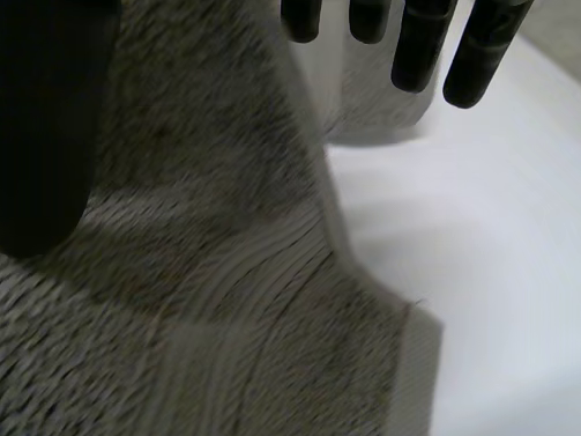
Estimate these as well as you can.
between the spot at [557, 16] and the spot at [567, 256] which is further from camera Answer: the spot at [557, 16]
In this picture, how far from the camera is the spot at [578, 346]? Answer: 11.3 inches
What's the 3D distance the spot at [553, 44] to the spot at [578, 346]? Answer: 18.7 inches
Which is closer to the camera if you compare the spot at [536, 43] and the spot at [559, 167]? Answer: the spot at [559, 167]
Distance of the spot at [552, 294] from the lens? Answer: 12.1 inches
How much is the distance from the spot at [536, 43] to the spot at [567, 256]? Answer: 16.3 inches
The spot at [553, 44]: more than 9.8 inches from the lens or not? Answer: yes
